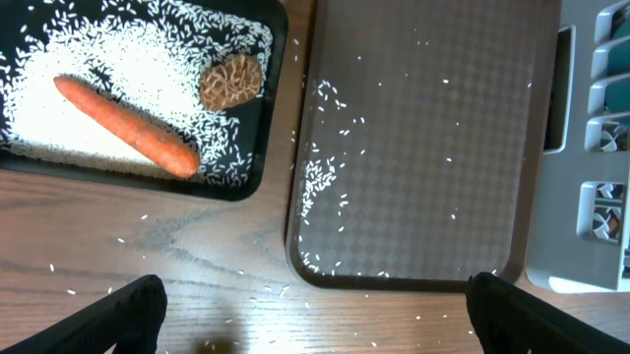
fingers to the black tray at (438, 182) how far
310 millimeters.

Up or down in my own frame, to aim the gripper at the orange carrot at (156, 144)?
Down.

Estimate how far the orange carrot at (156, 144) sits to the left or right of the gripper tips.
Left 138 millimeters.

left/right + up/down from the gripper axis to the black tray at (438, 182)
Right 140 millimeters, then down 96 millimeters.

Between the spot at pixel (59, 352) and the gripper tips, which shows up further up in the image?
The gripper tips.

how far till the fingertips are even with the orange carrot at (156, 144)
187 millimeters.

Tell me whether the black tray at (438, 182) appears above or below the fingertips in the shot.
Above.

